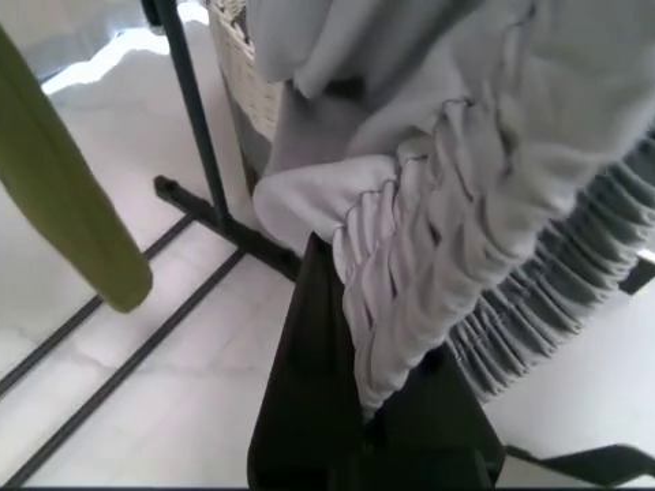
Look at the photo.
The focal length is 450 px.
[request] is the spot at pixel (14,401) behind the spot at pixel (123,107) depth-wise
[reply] no
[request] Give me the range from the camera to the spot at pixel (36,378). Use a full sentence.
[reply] Relative to the camera, the spot at pixel (36,378) sits at a depth of 693 millimetres.
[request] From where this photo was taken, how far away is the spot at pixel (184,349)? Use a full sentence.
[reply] In camera coordinates, the spot at pixel (184,349) has a depth of 733 millimetres.
